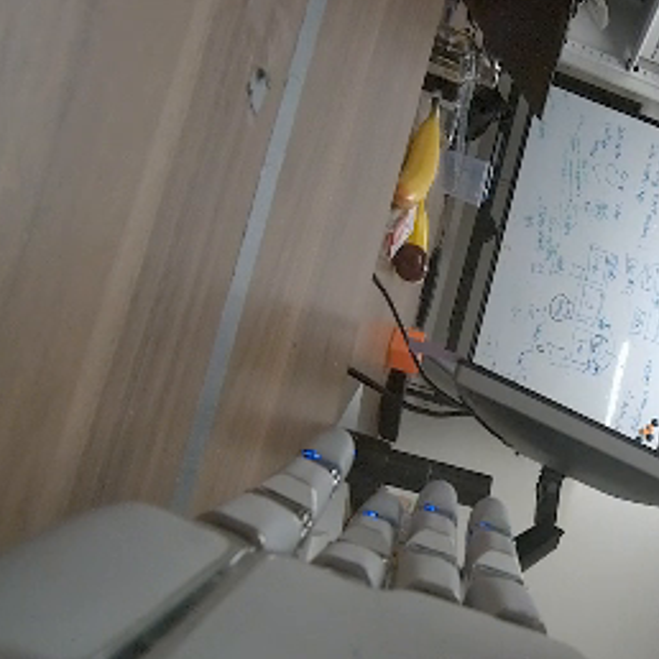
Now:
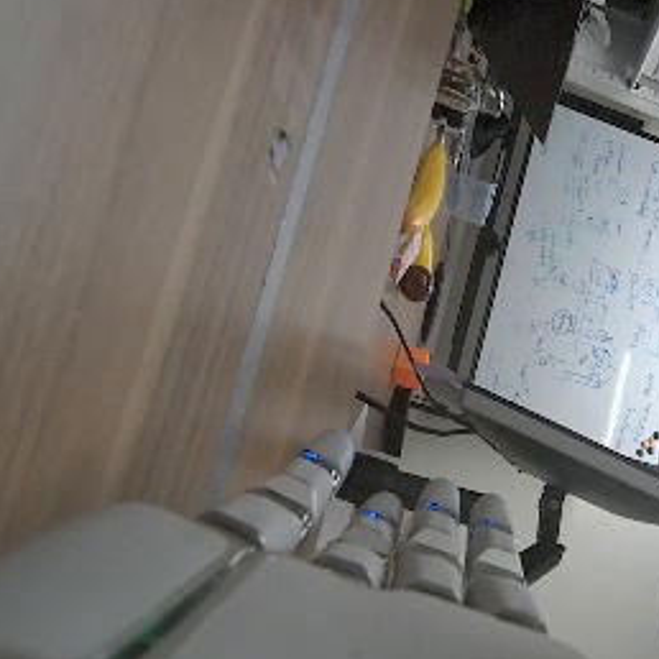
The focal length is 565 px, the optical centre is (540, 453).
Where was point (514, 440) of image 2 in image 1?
[513, 421]
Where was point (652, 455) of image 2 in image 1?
[651, 441]
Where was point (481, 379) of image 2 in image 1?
[479, 361]
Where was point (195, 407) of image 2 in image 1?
[168, 362]
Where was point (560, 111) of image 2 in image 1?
[557, 93]
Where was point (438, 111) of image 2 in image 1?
[430, 82]
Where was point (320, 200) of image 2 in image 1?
[305, 154]
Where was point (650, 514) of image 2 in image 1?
[649, 496]
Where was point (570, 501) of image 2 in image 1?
[568, 485]
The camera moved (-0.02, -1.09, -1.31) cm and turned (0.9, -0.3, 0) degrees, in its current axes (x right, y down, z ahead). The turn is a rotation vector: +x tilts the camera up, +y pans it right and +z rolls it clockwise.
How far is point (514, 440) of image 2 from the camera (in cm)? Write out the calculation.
Same point in image 1: (513, 421)
Lens distortion: small
With the camera's turn undone = (513, 421) rotated by (-0.9, 0.3, 0) degrees = (516, 430)
Shift in y = 430 - 440 = -10 px
Pixels from centre = 430 - 453 = -23 px
Depth = (focal length * move down - pixels from centre * move ahead) / shift = (565 * (-1.09) - (-23) * (-1.31)) / (-10) = (-615.85 - 30.13) / (-10) = -645.98 / (-10) = 64.6 cm
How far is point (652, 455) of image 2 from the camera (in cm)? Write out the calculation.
Same point in image 1: (651, 441)
Lens distortion: small
With the camera's turn undone = (651, 441) rotated by (-0.9, 0.3, 0) degrees = (654, 450)
Shift in y = 450 - 455 = -5 px, too small to triangulate
Estimated depth ≈ 209.8 cm
